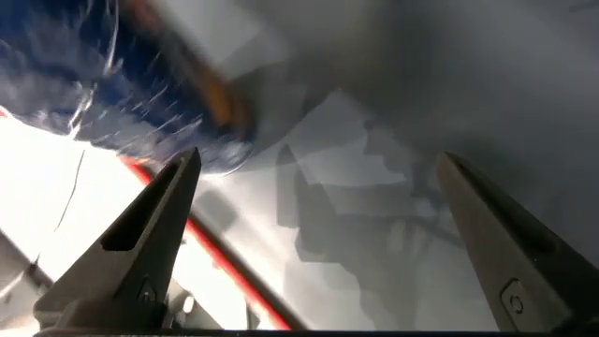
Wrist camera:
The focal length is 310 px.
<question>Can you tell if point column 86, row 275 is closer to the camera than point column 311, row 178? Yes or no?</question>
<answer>yes</answer>
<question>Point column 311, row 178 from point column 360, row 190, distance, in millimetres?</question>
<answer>39</answer>
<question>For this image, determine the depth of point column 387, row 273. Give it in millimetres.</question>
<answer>225</answer>
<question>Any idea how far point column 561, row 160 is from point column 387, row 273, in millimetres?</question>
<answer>161</answer>
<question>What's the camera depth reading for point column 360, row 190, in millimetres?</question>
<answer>234</answer>
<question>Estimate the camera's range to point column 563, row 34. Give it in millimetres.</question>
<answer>234</answer>
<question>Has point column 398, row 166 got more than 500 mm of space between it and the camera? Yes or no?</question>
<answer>no</answer>
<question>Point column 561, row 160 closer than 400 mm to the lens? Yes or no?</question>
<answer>yes</answer>
